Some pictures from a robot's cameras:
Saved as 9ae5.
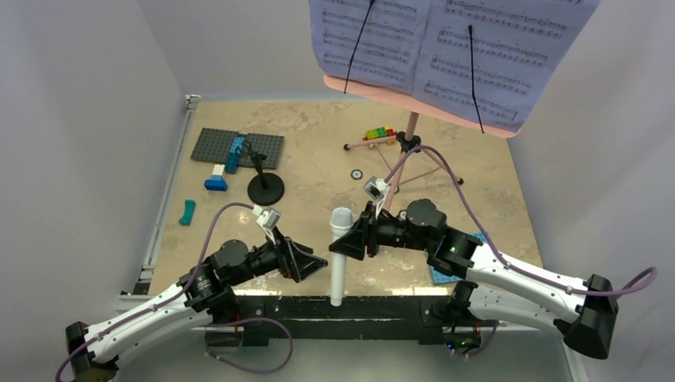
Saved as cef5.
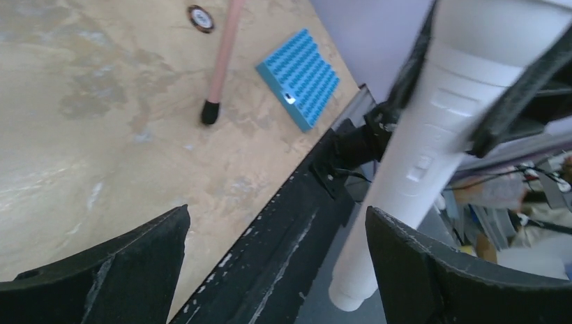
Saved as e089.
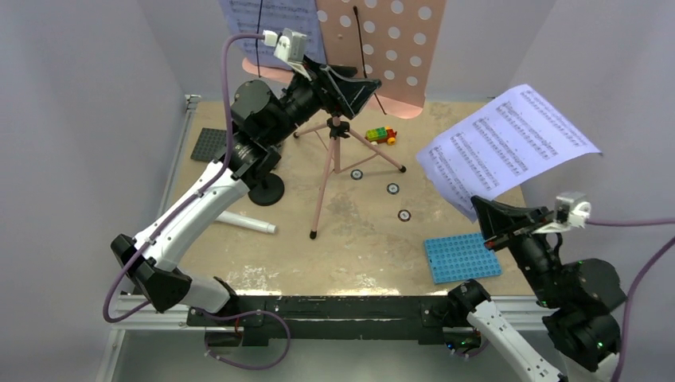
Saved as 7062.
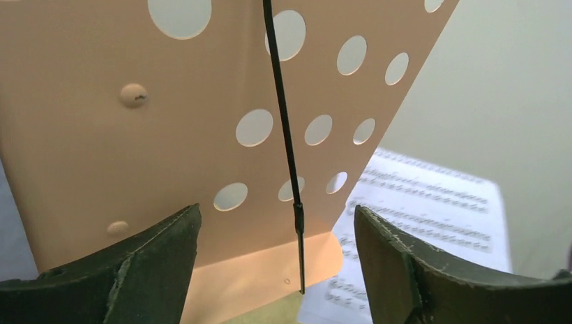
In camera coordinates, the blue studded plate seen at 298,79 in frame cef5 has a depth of 19.4 inches.
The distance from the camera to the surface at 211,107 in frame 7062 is 4.6 inches.
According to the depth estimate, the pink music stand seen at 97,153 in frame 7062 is 4.1 inches from the camera.
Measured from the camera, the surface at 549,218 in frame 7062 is 21.5 inches away.
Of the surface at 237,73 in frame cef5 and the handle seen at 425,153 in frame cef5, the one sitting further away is the surface at 237,73 in frame cef5.
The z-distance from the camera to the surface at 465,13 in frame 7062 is 20.7 inches.
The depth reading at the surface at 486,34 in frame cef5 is 4.0 inches.
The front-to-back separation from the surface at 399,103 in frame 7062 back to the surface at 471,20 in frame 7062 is 13.0 inches.
